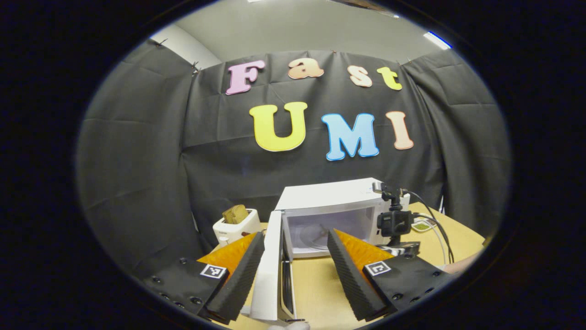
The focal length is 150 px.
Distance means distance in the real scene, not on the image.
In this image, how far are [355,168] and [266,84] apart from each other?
0.865 meters

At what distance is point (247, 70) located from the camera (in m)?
0.852

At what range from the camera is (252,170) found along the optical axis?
804 mm

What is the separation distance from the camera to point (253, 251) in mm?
104

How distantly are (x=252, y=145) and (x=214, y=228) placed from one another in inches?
21.47

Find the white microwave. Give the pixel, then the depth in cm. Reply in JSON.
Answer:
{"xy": [329, 206], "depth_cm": 39.1}

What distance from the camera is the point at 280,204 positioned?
44.8 centimetres

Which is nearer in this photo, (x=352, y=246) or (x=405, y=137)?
(x=352, y=246)

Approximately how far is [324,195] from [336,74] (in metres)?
0.970

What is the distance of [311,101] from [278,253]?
91.7cm

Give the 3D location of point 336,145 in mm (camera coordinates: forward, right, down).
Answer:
(835, 260, -149)

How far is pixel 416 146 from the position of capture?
2.578 feet

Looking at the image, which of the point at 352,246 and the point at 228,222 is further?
the point at 228,222

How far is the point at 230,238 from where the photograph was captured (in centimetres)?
44.1

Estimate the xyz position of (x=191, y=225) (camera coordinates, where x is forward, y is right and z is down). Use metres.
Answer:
(0.712, -0.657, 0.424)

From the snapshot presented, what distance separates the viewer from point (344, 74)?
83.5 cm

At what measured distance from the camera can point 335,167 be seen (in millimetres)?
835

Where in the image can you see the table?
[316, 284]

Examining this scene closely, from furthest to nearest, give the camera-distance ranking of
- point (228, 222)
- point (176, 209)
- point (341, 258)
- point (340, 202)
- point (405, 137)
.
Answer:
point (405, 137) → point (176, 209) → point (228, 222) → point (340, 202) → point (341, 258)

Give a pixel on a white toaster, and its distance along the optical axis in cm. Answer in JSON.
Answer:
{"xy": [236, 227], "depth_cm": 46.5}
